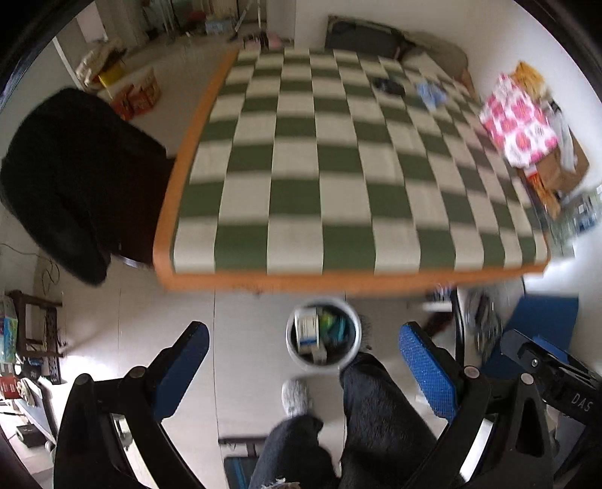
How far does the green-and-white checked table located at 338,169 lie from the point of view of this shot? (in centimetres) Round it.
34 centimetres.

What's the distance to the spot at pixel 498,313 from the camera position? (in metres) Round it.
Approximately 0.57 metres.

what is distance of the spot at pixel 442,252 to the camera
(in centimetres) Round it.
Depth: 30 centimetres.

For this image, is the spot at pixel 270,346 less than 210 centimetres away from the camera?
Yep

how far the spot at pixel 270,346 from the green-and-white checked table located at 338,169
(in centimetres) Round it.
Around 84 centimetres, point to point.

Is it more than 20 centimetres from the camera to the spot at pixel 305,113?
Yep

